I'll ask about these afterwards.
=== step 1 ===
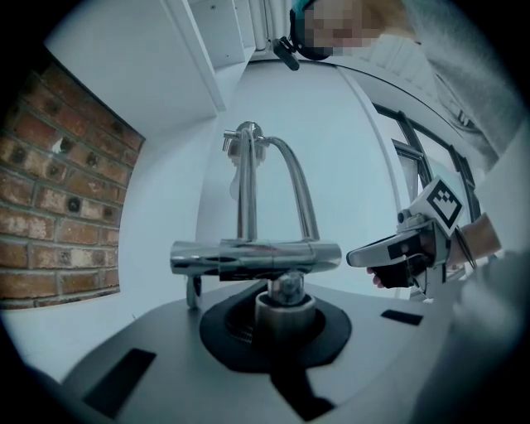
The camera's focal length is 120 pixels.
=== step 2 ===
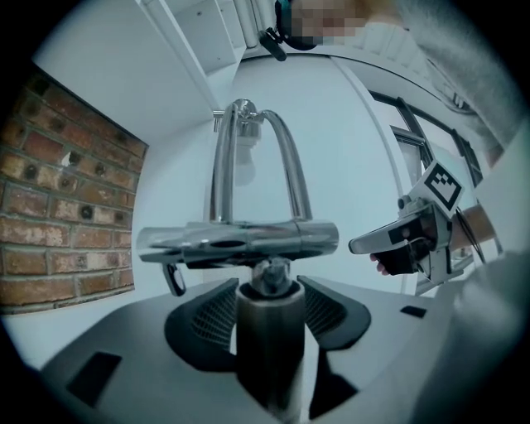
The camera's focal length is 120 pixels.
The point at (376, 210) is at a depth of 45.6 centimeters.
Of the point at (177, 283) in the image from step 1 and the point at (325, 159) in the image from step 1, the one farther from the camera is the point at (325, 159) in the image from step 1.
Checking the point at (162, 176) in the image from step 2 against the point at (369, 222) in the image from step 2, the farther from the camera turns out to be the point at (369, 222) in the image from step 2.
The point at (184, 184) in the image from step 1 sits 19.6 centimeters from the camera.
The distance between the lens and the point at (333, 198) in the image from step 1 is 49.0 centimeters.
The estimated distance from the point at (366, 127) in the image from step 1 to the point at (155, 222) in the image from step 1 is 103.5 centimeters.
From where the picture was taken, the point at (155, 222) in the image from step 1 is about 18.9 centimeters away.
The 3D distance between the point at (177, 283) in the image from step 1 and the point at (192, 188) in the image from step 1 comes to 16.4 centimeters.
